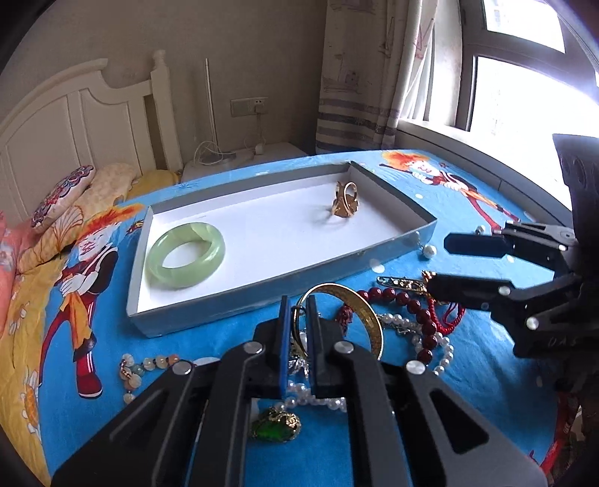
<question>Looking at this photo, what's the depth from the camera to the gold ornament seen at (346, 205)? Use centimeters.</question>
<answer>about 25.5cm</answer>
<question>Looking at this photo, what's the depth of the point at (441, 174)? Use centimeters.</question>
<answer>about 40.0cm</answer>
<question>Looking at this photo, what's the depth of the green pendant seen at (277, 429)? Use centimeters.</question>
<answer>about 9.8cm</answer>
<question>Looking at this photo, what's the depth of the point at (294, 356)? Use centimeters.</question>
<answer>about 13.0cm</answer>
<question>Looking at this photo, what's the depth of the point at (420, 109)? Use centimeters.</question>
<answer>about 64.7cm</answer>
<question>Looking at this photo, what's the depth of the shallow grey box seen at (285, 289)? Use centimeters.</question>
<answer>about 16.6cm</answer>
